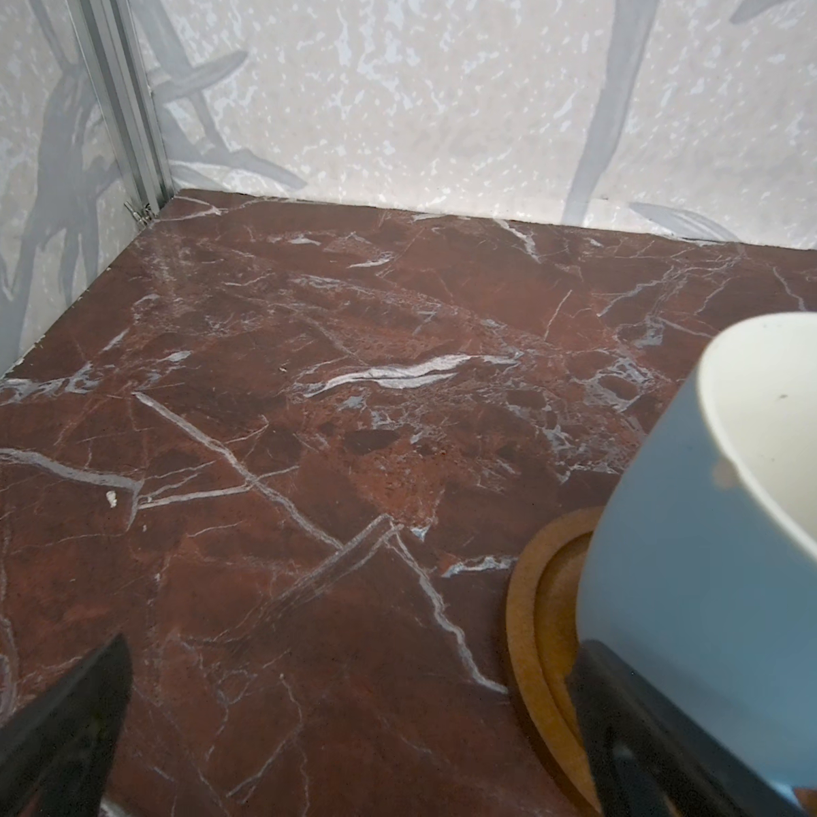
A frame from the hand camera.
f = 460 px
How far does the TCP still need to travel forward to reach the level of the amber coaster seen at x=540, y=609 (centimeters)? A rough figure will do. Approx. 6 cm
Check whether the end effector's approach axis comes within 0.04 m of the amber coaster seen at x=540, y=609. No
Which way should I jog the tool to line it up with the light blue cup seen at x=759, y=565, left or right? Right
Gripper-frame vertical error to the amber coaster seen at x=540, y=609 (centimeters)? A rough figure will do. 5 cm down
